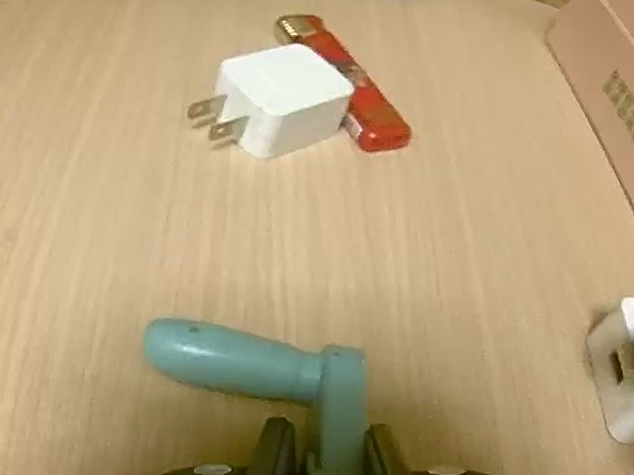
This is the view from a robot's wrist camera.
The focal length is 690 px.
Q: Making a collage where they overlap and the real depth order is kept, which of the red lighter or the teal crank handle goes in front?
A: the teal crank handle
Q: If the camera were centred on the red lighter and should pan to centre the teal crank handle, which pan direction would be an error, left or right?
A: right
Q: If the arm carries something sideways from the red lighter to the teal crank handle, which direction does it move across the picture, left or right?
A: left
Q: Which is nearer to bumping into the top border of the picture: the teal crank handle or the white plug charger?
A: the white plug charger
